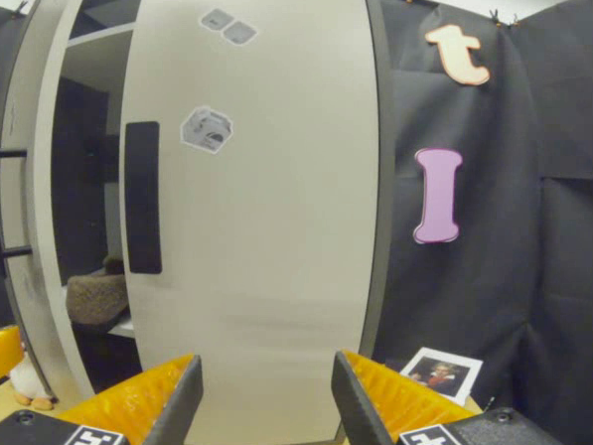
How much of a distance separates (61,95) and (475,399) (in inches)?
62.76

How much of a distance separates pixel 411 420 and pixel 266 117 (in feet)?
0.839

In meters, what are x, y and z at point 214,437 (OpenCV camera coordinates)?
(-0.098, 0.318, 0.314)

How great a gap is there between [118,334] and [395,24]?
1138 mm

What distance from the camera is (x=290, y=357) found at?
0.303m

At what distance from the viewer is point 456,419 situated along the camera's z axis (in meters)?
0.076

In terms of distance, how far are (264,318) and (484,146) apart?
851 millimetres

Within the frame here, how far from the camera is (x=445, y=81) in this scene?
78.7 centimetres

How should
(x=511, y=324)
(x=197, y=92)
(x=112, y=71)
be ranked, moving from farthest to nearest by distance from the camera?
(x=511, y=324) > (x=112, y=71) > (x=197, y=92)

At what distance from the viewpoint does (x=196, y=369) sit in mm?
129

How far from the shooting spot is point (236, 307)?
0.926ft

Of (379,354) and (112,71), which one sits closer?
(112,71)

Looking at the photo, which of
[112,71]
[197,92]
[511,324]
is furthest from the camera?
[511,324]

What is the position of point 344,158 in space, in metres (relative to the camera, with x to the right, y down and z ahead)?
(0.043, -0.064, 0.275)

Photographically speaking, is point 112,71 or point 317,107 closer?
point 317,107

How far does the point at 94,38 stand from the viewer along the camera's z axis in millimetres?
312

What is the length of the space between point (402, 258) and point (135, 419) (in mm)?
866

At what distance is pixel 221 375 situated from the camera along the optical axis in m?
0.295

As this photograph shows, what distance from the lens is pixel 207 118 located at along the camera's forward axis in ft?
0.813

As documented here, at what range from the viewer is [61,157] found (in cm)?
45.0

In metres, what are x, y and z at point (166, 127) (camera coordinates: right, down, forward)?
(-0.108, -0.093, 0.242)

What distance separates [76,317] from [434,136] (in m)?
0.926

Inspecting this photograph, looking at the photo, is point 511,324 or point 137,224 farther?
point 511,324
